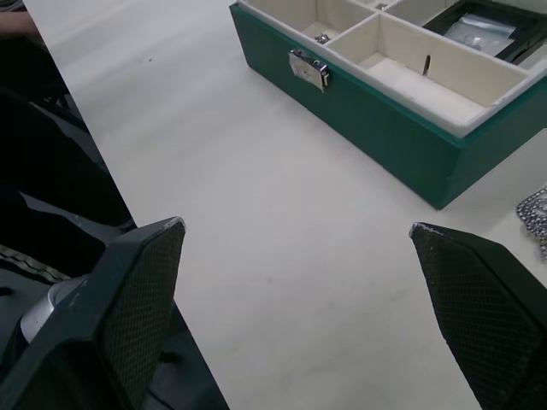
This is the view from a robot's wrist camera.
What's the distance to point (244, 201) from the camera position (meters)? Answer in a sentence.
The depth at point (244, 201) is 0.223m.
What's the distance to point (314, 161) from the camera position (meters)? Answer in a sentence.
The depth at point (314, 161) is 0.229m.
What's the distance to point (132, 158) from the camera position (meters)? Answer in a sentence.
The depth at point (132, 158) is 0.271m.
